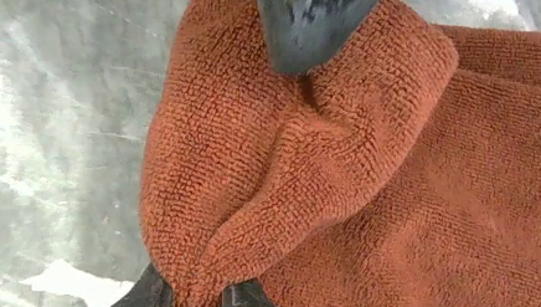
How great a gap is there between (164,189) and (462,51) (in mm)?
128

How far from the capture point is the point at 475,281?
0.18 m

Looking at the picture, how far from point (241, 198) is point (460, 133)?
0.10m

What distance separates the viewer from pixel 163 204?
118 millimetres

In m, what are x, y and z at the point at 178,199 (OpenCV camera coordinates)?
(-0.021, 0.010, 0.118)

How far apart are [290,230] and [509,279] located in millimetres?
102

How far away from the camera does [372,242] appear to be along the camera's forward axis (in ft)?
0.58

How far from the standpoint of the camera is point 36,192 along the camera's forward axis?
0.580 ft

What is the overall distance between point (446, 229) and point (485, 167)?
0.03m

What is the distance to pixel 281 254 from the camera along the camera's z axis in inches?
4.70

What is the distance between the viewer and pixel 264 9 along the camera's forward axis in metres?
0.10

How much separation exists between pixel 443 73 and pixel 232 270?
0.214 ft

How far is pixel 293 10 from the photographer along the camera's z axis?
0.320 feet

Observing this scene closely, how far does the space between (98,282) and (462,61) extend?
0.15 meters

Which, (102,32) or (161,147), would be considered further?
(102,32)

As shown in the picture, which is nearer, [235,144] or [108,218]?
[235,144]

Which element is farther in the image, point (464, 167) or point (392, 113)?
point (464, 167)

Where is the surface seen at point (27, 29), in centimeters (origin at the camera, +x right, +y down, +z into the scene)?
(-8.3, -4.2, 18.1)

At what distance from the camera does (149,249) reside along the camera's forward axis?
4.71 inches

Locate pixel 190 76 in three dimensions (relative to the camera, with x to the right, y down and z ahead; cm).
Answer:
(-1.8, -1.7, 12.0)

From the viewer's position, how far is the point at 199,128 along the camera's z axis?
0.388 ft
